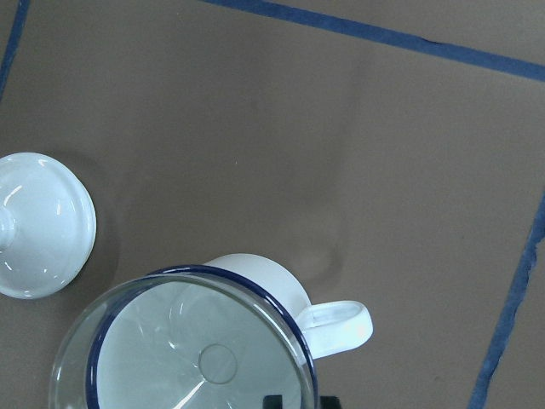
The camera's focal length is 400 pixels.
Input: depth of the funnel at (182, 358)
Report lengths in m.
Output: I'd estimate 0.202 meters.
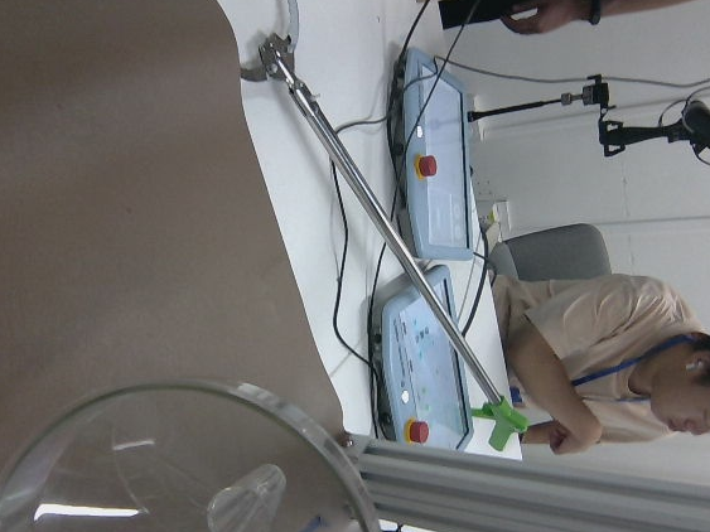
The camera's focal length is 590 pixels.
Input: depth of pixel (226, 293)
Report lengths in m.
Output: I'd estimate 0.403 meters.
